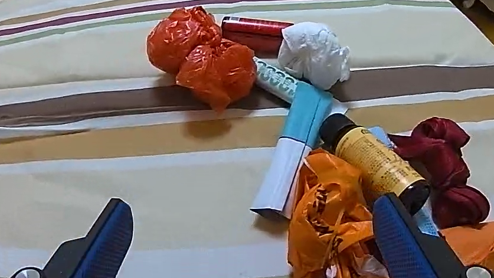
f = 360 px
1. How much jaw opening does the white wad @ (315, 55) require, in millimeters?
48
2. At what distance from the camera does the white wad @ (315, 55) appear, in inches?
8.7
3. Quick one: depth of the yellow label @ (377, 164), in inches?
6.4
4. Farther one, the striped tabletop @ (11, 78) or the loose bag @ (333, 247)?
striped tabletop
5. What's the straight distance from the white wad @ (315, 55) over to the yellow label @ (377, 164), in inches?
3.4
